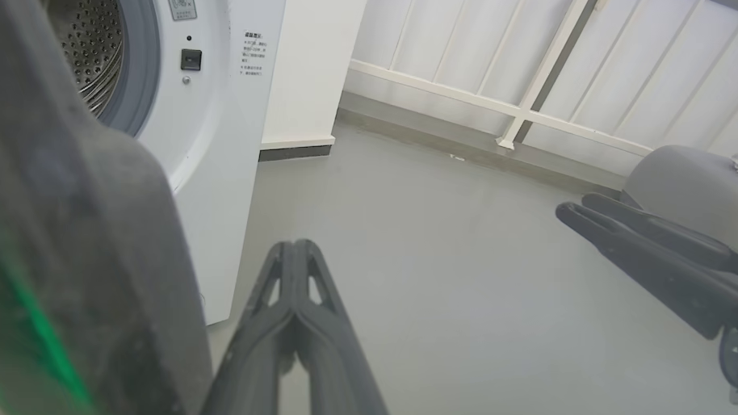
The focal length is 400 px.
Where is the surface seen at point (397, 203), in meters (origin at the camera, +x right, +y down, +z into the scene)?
(0.086, -0.013, 1.302)

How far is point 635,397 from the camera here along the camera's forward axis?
90.3 cm

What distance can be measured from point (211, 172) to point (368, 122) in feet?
4.525

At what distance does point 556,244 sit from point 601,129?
777 mm

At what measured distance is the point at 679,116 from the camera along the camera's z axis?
1801 millimetres

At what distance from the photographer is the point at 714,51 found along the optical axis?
1648 mm

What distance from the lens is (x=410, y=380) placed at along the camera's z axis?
2.446ft

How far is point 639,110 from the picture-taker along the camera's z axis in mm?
1814

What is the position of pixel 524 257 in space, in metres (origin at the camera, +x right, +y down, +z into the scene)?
(0.458, 0.153, 1.258)

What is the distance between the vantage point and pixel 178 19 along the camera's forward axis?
1.260ft

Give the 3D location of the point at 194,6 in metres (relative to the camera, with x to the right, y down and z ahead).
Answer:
(-0.176, -0.204, 0.388)

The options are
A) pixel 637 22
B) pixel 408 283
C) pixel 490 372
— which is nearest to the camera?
pixel 490 372

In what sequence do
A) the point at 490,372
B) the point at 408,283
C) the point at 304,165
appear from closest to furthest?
the point at 490,372 < the point at 408,283 < the point at 304,165

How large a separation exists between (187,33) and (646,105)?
1943 mm

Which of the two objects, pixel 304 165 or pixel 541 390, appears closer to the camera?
pixel 541 390

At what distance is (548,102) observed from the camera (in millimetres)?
1857

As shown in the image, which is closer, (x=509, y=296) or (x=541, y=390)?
(x=541, y=390)

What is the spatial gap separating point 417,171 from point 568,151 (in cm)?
85.3

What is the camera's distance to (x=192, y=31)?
399mm

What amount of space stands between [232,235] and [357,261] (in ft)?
1.515

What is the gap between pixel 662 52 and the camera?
167.6 cm

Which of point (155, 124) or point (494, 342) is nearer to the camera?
point (155, 124)

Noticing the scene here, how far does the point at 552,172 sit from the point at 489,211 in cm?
60.0
